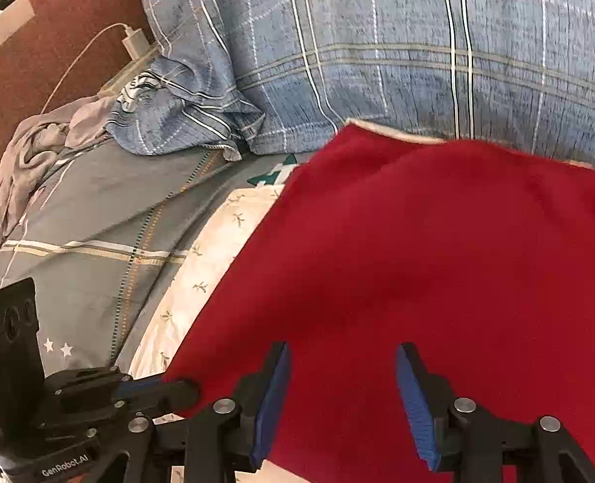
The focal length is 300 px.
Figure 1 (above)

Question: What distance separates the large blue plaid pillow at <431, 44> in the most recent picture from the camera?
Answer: 19 centimeters

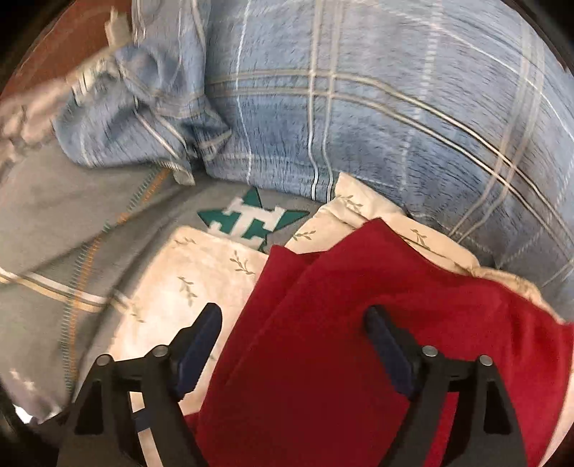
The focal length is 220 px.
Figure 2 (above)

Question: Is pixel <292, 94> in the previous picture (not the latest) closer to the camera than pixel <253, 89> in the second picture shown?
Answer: No

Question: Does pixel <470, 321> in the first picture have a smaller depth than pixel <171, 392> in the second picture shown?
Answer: No

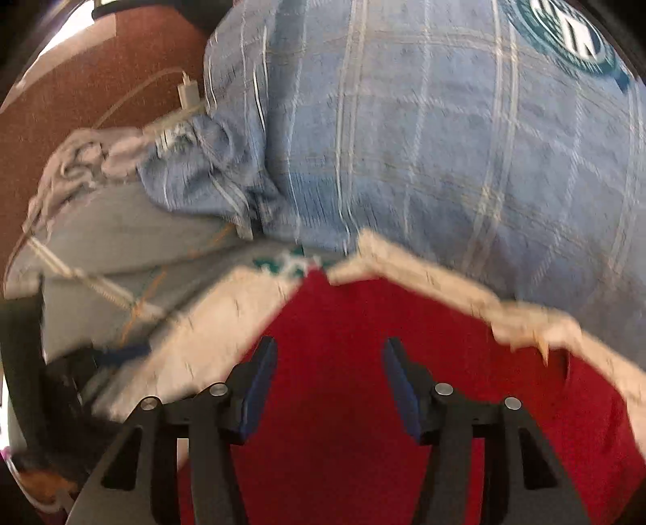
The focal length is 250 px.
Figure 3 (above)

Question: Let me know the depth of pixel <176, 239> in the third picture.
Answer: 25 centimeters

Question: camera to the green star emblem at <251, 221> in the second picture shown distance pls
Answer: 20 centimeters

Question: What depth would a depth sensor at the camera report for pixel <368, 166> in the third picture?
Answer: 21 centimeters

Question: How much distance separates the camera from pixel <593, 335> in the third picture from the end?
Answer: 9 centimeters

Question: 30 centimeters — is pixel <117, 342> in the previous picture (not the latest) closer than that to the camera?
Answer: Yes

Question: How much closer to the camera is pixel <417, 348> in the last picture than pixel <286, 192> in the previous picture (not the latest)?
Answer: 3 centimeters

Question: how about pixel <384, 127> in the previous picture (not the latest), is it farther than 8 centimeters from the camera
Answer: Yes

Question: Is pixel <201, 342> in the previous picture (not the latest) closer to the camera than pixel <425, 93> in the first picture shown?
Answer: Yes

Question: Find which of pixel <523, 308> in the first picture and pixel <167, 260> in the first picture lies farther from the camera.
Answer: Pixel <167, 260> in the first picture

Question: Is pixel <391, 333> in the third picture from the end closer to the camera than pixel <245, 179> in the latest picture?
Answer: Yes

